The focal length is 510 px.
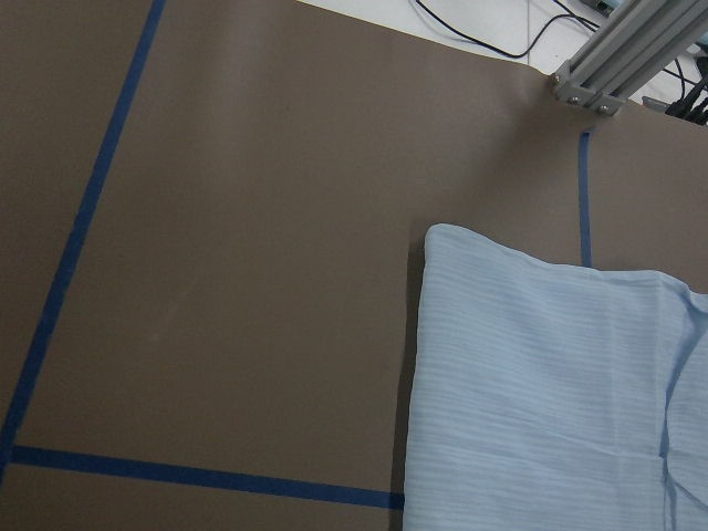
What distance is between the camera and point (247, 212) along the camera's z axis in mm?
382

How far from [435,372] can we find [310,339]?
0.311ft

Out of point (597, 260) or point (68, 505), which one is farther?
point (597, 260)

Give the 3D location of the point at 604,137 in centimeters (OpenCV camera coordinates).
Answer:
(24.4, -12.8, 50.2)

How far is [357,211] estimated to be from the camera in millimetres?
406

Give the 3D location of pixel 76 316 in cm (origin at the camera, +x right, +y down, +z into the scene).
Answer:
(-17.8, 3.1, 32.9)

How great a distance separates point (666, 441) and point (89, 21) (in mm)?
564

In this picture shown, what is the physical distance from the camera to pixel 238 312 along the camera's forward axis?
1.167 feet

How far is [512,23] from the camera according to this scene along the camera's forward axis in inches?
26.57

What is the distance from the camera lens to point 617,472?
38.4 cm

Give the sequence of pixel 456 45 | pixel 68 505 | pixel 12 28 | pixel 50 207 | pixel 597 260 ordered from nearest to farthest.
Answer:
pixel 68 505 → pixel 50 207 → pixel 12 28 → pixel 597 260 → pixel 456 45

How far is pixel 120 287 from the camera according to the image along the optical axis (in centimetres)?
34.2

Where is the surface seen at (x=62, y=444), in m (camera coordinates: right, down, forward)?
(-0.173, 0.104, 0.304)

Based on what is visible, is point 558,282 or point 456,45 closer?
point 558,282

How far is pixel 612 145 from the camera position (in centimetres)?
50.2

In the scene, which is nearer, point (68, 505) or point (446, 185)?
point (68, 505)

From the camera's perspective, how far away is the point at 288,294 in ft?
1.21

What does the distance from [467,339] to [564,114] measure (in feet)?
0.84

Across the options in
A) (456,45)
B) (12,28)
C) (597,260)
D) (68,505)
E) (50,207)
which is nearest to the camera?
(68,505)

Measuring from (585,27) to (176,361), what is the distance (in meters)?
0.69

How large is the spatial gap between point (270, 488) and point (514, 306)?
0.755ft

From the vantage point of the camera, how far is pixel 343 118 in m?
0.43

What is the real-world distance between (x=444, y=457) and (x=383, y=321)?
103 mm
